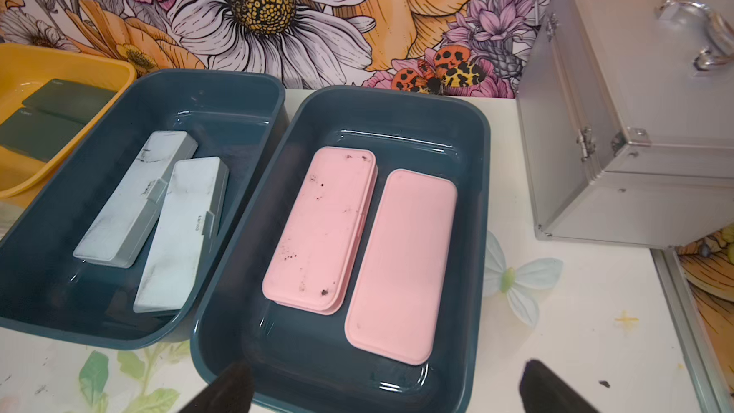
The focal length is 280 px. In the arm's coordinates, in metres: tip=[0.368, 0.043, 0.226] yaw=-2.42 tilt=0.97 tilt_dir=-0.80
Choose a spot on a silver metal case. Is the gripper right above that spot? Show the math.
Silver metal case: pixel (664, 113)
Where the gripper would land: (400, 375)
Gap right in the picture ≈ 0.215 m
Gap up in the picture ≈ 0.170 m
Picture right, in the arm's axes = (cos(yaw), sin(yaw)) = (cos(-2.42), sin(-2.42)) = (-0.751, -0.661)
Picture up, in the arm's axes = (-sin(yaw), cos(yaw)) = (0.661, -0.751)
Move = gap right · picture right + gap up · picture up = 0.215 · (-0.751, -0.661) + 0.170 · (0.661, -0.751) = (-0.049, -0.270) m
New position = tip + move = (0.368, 0.043) + (-0.049, -0.270) = (0.319, -0.227) m
Length of the move = √((-0.049)² + (-0.270)²) = 0.274 m
Lined up (within 0.02 m)? 0.274 ≥ 0.02, so no
